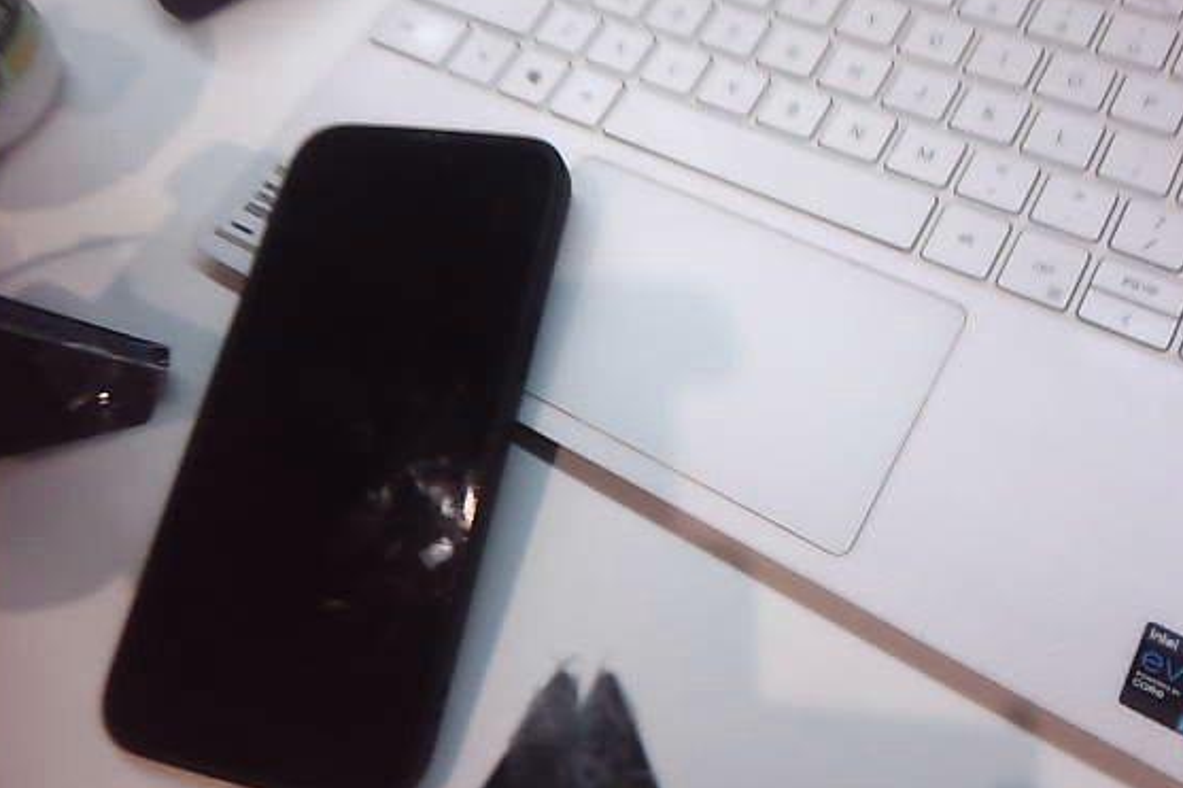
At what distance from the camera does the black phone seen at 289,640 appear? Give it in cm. 21.7cm
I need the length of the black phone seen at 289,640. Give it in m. 0.163m
